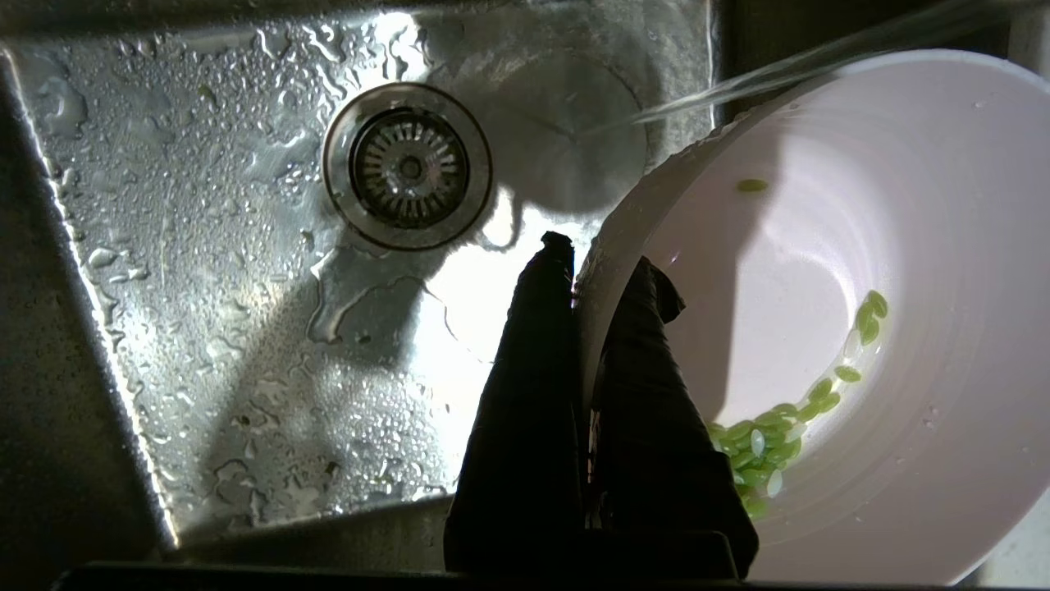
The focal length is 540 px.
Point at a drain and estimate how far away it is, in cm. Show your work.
Position in the image: (406, 148)
Opposite edges: (324, 167), (490, 167)
Span in pixels = 490 − 324 = 166 px
Real span ≈ 11.7 cm
Depth = focal length × real span / span in pixels = 540 × 11.7 / 166 = 38.1 cm
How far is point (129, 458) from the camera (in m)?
0.389
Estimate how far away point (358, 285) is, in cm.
39.8
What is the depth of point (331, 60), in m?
0.353
